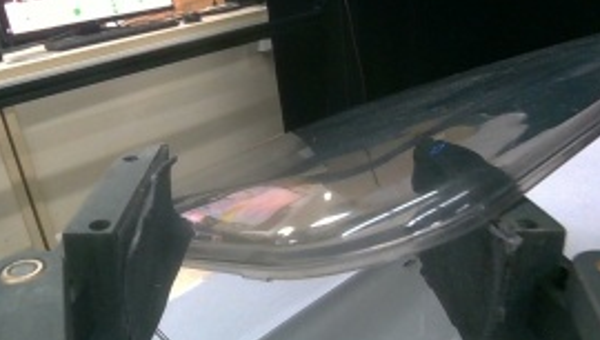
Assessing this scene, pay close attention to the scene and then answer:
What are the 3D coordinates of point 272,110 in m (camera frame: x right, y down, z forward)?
(-0.111, -0.232, 1.859)

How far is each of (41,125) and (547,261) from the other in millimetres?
1399

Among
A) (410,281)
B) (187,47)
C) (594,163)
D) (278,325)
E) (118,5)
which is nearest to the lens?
(278,325)

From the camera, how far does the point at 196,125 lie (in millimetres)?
1625

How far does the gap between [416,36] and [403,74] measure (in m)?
0.132

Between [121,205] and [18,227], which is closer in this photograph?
[121,205]

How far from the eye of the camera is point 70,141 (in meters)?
1.319

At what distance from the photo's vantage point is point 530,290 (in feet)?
0.236

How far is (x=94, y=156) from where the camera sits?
1.382 meters

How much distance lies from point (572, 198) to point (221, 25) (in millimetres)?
1116

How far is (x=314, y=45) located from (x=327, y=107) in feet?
0.671

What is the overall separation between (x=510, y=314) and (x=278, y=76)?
53.09 inches

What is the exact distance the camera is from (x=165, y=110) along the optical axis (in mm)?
1521

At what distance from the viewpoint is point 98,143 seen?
1.384 metres

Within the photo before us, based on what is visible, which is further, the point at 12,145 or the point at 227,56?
the point at 227,56

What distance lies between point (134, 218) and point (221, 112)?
164.2 centimetres

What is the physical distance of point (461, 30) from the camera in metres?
1.356

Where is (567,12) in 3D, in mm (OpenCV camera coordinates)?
(609, -363, 1162)

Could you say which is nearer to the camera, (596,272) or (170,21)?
(596,272)

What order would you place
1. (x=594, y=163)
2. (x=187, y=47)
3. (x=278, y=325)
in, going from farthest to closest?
(x=187, y=47)
(x=594, y=163)
(x=278, y=325)

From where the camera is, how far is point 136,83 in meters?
1.426

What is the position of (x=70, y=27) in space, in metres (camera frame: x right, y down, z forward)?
(-0.764, -0.473, 1.510)

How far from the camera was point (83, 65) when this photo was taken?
3.212 ft
